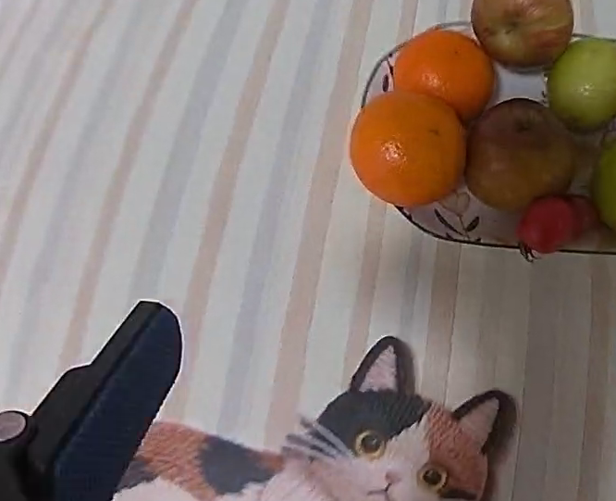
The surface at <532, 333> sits 30.8 centimeters from the camera.
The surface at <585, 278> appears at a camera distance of 31.1 centimeters.
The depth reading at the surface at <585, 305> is 30.7 centimeters.
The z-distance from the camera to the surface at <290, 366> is 32.5 centimeters.
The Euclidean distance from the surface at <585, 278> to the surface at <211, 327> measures 22.5 centimeters.
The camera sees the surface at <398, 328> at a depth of 32.2 centimeters.
